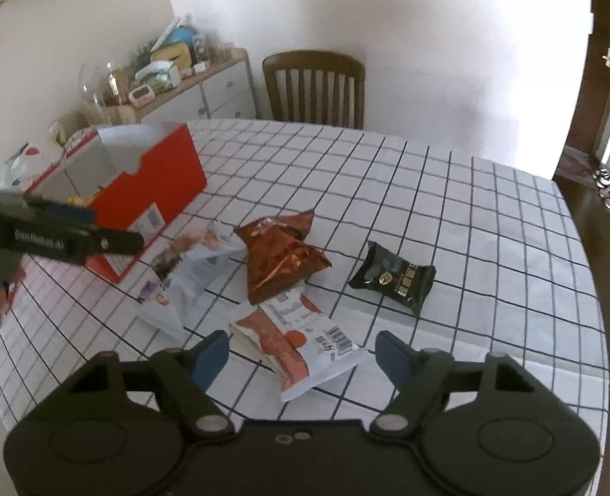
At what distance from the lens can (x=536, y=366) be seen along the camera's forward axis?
0.200 metres

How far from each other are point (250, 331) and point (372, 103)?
3.420ft

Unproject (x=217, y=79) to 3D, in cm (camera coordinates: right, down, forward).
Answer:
(-30.9, -60.8, 94.4)

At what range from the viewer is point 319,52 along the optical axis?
916 millimetres

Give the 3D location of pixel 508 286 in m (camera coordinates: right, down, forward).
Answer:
(0.209, 0.037, 0.261)

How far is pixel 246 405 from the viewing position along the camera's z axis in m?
0.216

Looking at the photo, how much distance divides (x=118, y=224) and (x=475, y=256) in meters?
0.400

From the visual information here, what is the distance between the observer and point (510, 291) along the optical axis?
257 mm

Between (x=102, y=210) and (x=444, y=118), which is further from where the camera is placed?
(x=444, y=118)

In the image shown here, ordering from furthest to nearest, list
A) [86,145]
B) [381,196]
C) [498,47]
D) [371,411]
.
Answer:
[498,47], [86,145], [381,196], [371,411]

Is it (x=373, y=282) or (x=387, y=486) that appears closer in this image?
(x=387, y=486)

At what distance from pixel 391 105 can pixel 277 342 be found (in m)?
1.041

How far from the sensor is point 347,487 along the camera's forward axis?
3.8 cm

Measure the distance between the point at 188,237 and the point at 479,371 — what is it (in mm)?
266

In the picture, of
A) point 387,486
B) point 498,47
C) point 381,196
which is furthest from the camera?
point 498,47

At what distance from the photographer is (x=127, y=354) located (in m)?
0.254

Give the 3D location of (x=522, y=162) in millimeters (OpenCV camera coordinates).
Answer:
(819, -334, 903)

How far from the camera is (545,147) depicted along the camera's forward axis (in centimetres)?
81.1

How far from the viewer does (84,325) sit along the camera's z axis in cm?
28.1

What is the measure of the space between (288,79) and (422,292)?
107.6cm

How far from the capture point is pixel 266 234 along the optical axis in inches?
10.62

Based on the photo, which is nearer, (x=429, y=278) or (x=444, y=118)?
(x=429, y=278)

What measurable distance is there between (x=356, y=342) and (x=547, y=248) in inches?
10.65
